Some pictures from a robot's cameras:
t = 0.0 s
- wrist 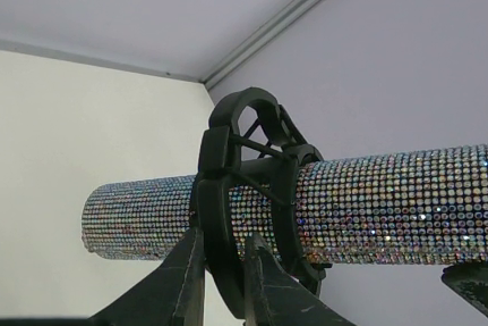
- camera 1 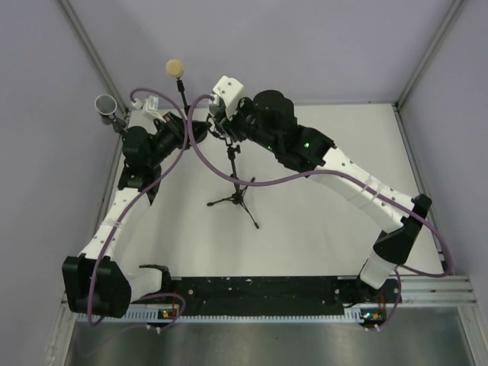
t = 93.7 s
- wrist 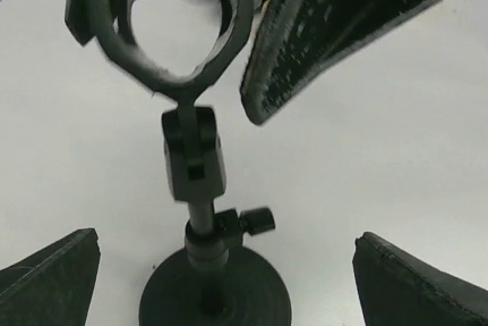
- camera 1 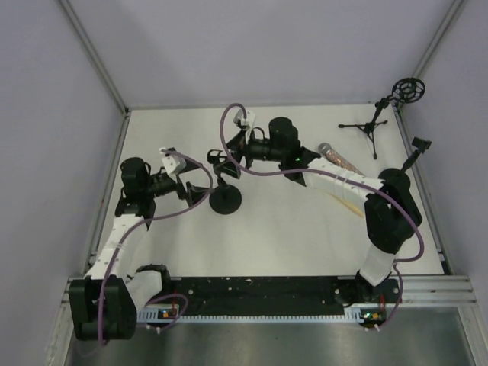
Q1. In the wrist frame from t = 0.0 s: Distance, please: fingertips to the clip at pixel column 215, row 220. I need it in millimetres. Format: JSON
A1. {"answer_mm": 9}

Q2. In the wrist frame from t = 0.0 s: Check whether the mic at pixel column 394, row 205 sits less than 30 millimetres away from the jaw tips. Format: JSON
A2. {"answer": false}

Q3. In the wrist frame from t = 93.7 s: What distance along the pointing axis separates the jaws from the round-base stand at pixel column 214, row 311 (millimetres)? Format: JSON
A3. {"answer_mm": 57}

